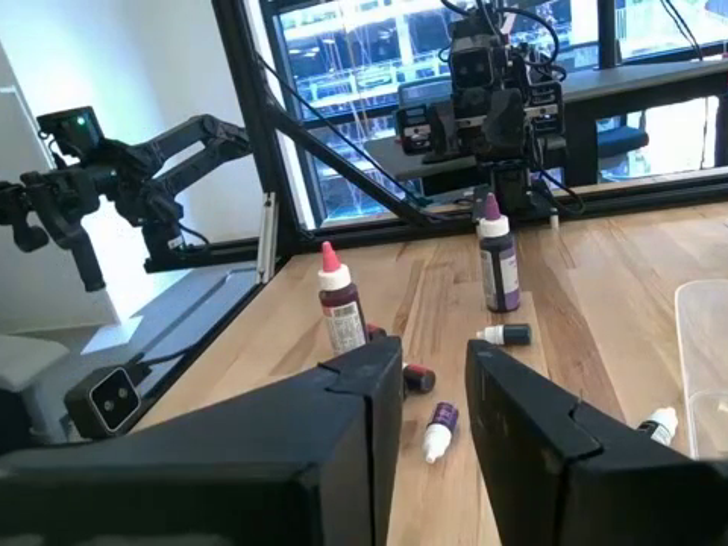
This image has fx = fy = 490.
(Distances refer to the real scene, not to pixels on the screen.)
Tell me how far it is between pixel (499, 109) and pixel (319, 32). 319.4 cm
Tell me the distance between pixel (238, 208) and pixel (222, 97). 87.4 cm
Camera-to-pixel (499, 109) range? 52.2 cm
